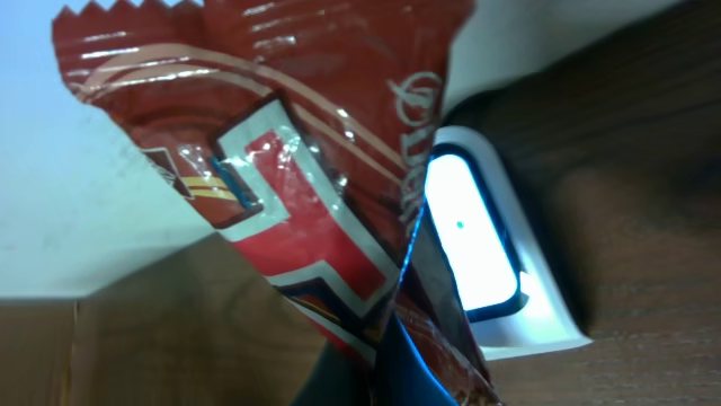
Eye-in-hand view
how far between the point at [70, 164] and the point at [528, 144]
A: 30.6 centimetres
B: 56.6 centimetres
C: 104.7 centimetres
A
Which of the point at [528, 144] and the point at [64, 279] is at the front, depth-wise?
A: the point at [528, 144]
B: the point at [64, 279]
A
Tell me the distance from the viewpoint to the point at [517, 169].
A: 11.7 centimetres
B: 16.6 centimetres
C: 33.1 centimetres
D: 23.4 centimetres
D
